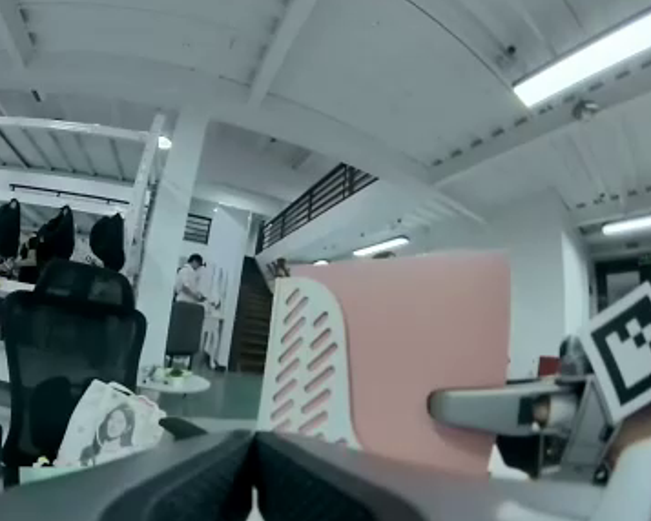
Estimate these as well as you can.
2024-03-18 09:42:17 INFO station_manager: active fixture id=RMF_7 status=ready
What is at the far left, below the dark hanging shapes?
A black mesh office chair

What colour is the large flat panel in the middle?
Pink

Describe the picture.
A wide-angle view of a white, high-ceilinged indoor space with a pink panel in the middle, a black office chair holding a white bag on the left, a person in white in the background, and a black-and-white marker on the right.

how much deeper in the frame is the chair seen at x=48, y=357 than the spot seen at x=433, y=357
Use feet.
1.0

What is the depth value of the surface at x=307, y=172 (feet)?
23.5

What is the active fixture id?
RMF_7

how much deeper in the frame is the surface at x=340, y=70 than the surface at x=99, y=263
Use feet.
3.3

